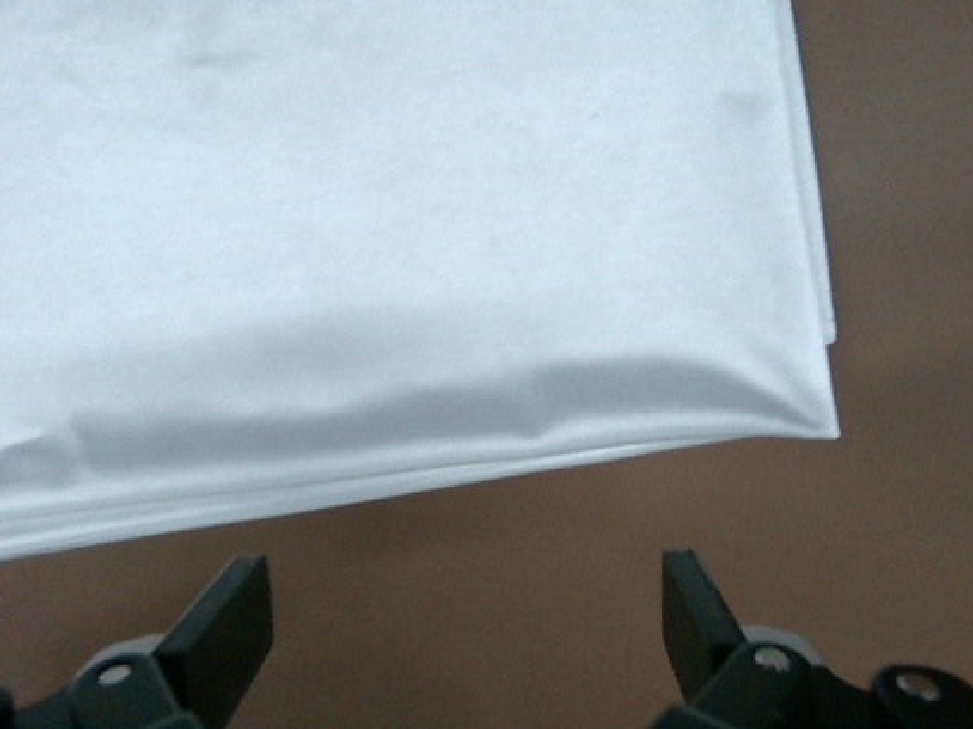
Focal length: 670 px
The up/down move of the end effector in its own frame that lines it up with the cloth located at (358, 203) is 0.10 m up.
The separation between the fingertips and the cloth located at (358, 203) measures 0.19 m.
